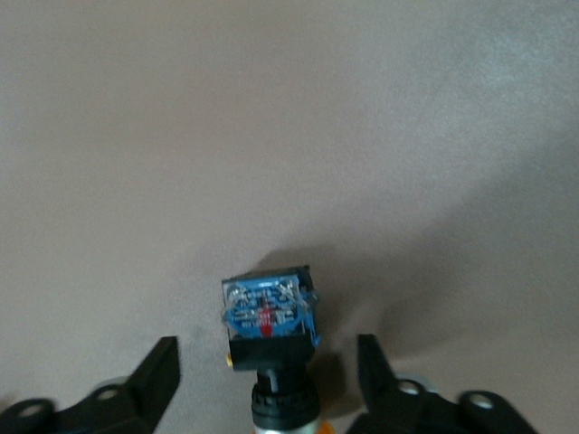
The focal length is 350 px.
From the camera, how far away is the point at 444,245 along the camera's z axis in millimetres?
150

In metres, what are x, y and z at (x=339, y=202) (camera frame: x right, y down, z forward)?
(0.022, -0.007, 0.160)

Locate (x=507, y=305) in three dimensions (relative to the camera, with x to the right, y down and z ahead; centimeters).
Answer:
(9.0, 3.6, 14.5)

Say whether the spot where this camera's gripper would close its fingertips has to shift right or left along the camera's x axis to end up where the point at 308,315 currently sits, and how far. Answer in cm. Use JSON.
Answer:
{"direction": "right", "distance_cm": 1.8}

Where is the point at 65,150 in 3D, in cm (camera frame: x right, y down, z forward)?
(-12.8, -3.9, 19.7)

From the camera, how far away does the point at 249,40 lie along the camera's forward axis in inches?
6.60

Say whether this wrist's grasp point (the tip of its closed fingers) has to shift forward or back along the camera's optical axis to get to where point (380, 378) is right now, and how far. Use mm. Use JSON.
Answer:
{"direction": "back", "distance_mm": 48}

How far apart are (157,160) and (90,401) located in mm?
116

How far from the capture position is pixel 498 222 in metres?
0.145

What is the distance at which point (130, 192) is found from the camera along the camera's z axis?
18.7 centimetres

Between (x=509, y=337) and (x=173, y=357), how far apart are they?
0.462 feet

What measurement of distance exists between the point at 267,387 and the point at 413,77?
0.147 m

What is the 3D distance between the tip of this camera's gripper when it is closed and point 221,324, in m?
0.029

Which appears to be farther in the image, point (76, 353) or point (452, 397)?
point (76, 353)

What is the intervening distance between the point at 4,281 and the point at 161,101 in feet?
0.489

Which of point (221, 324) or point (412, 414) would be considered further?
point (221, 324)

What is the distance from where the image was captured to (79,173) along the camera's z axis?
0.195m

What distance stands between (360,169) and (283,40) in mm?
71

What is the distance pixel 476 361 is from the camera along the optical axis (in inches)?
5.85

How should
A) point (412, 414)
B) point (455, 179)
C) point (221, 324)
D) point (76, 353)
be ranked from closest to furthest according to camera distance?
point (412, 414) → point (455, 179) → point (221, 324) → point (76, 353)

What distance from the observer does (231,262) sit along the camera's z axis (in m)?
0.175

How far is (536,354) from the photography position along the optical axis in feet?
0.469

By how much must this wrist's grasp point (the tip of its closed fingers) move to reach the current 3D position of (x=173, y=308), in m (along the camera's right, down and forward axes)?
(-0.051, -0.012, 0.020)

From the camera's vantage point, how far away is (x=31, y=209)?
0.668 feet

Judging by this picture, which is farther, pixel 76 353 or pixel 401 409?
pixel 76 353

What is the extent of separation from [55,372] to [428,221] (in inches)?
8.80

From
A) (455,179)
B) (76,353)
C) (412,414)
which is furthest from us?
(76,353)
